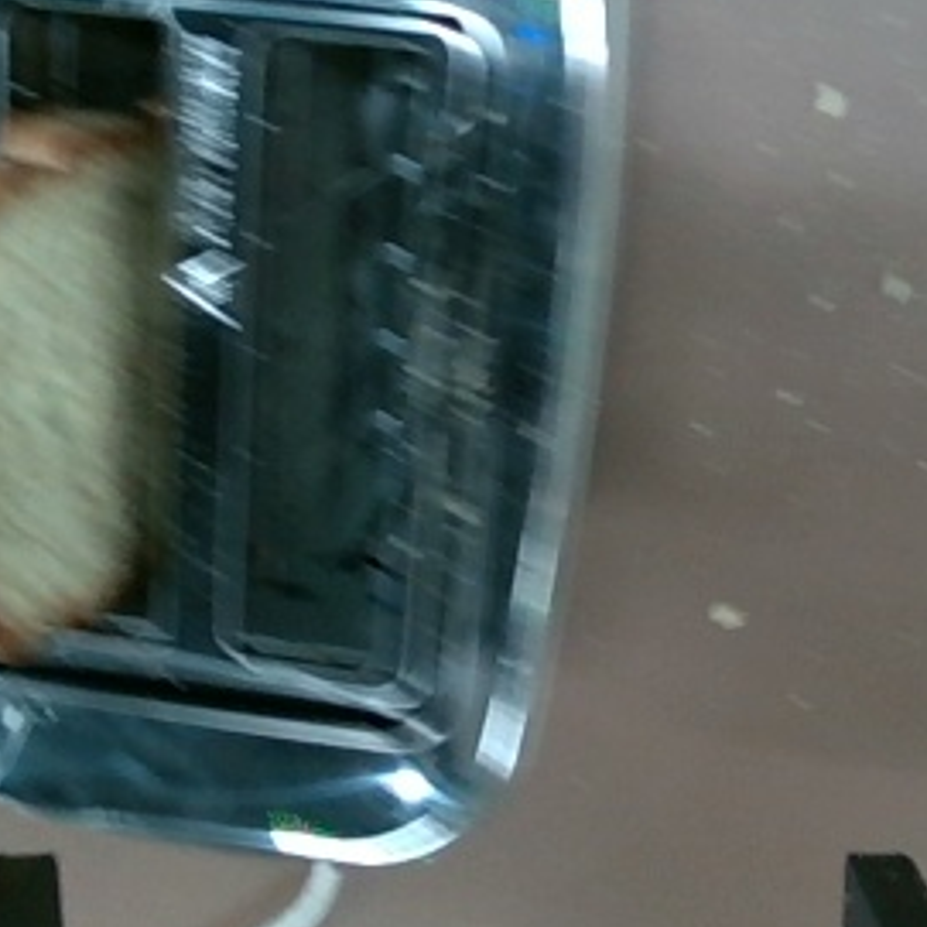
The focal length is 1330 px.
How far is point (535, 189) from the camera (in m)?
0.267
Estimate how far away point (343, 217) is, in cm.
28.1
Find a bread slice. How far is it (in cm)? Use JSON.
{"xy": [18, 381], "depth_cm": 25.9}
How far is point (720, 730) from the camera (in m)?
0.495
